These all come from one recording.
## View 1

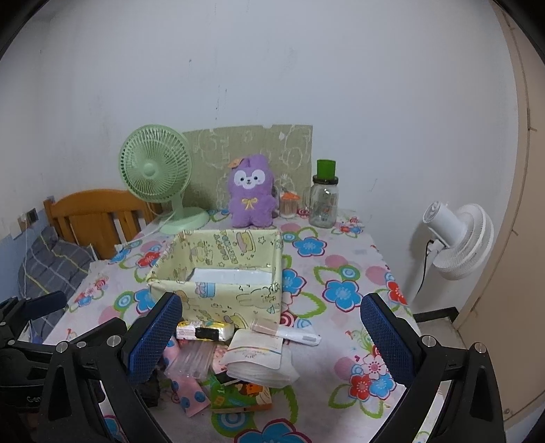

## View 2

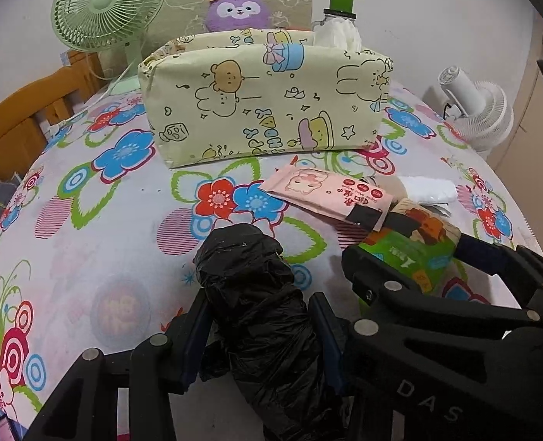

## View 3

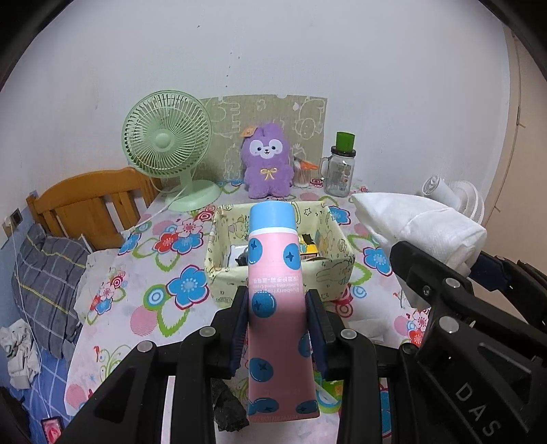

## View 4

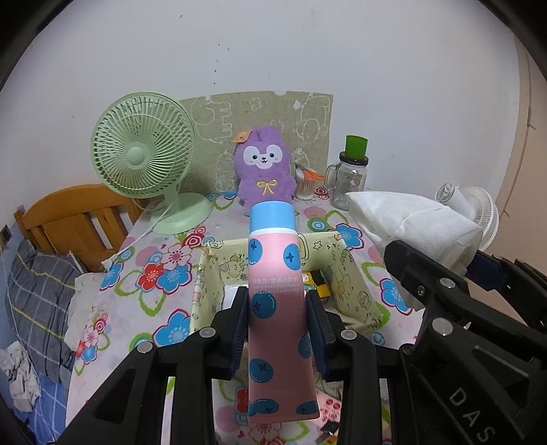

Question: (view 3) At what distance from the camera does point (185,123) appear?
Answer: 0.367 m

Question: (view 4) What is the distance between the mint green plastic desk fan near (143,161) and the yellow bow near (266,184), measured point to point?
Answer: 0.268 m

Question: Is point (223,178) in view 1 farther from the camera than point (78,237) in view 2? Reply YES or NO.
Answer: YES

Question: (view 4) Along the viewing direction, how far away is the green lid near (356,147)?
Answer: 0.421 m

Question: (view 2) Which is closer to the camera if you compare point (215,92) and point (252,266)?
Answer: Point (252,266)

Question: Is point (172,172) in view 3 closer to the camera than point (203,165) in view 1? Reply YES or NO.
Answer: YES

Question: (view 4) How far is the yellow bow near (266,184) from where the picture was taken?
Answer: 0.464 m

